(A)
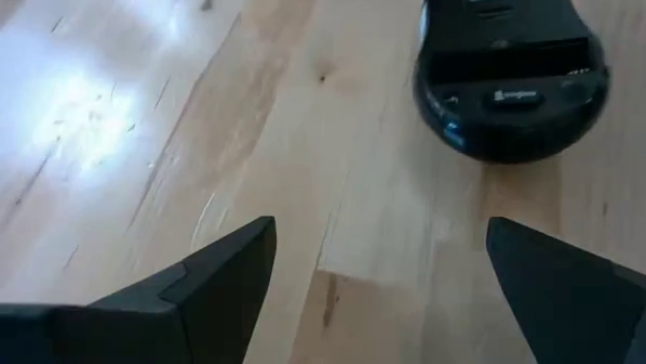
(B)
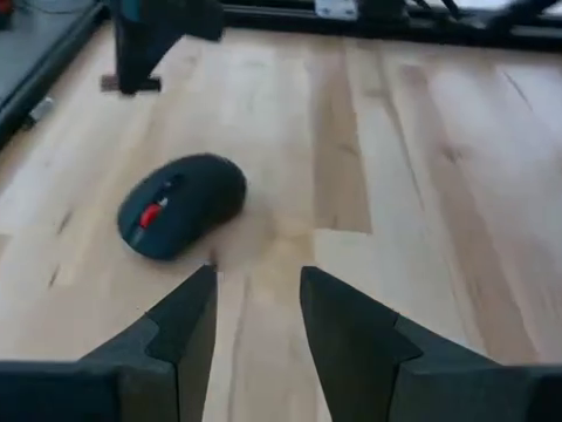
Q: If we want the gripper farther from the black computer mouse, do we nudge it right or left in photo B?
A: right
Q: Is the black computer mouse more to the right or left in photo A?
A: right
